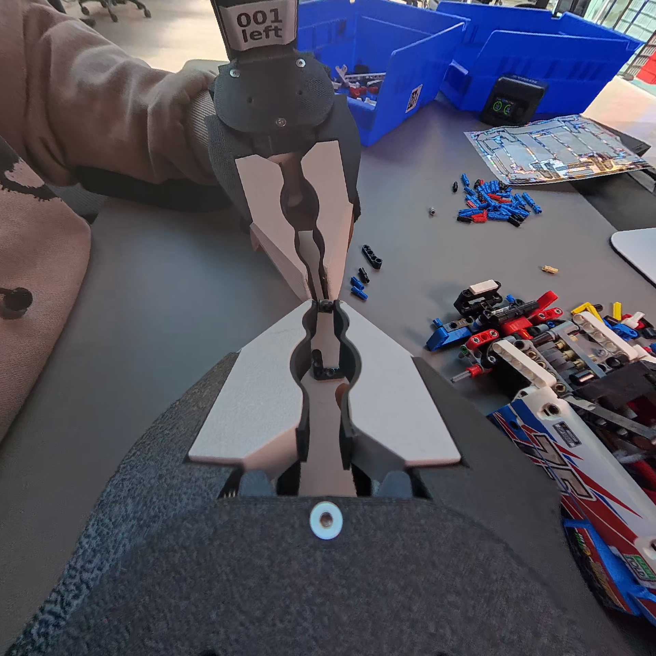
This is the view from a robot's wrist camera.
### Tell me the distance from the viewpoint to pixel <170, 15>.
320.7 cm

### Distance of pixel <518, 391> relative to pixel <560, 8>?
427.8 cm

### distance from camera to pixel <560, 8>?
252.2 cm

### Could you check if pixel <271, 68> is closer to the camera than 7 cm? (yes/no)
no

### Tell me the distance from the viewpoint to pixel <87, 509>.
14.7 cm

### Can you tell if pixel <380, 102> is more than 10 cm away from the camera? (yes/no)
yes

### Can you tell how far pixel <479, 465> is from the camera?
6.2 cm

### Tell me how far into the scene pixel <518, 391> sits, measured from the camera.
18.7 cm

